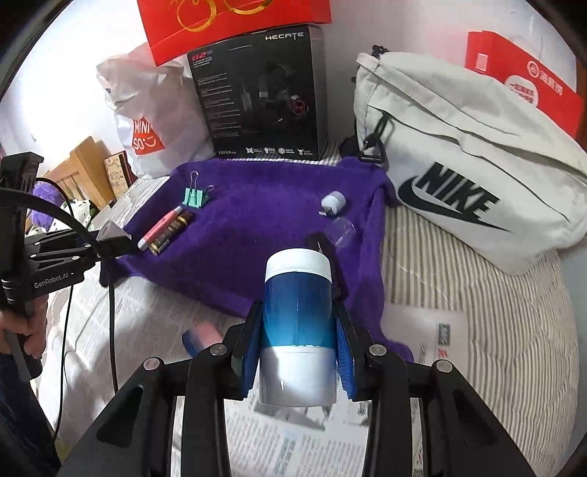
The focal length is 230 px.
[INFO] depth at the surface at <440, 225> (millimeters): 235
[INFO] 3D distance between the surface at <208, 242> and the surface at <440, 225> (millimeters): 288
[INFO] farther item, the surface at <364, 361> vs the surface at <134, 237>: surface at <134, 237>
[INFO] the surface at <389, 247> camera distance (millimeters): 239
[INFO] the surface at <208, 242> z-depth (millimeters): 263
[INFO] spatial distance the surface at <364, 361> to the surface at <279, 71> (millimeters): 350
